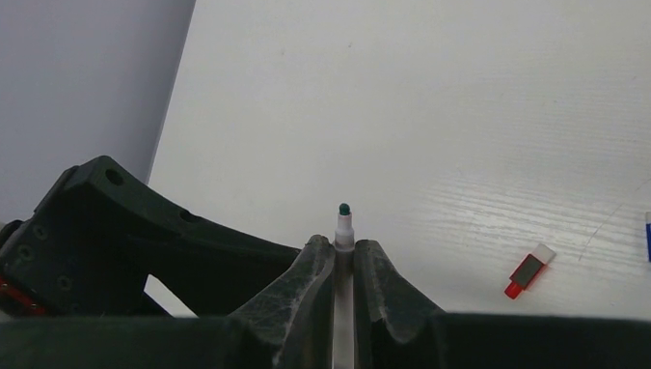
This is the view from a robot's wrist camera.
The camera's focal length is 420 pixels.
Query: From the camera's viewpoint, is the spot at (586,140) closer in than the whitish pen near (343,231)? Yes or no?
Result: No.
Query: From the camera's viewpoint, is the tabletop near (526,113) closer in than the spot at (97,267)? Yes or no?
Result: No.
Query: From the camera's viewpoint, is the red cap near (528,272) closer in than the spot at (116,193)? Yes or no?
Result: No.
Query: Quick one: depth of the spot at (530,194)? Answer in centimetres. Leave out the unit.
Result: 29.2
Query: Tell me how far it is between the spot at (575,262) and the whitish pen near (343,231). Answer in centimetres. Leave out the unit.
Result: 21.1
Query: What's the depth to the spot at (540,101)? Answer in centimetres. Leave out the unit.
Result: 30.0
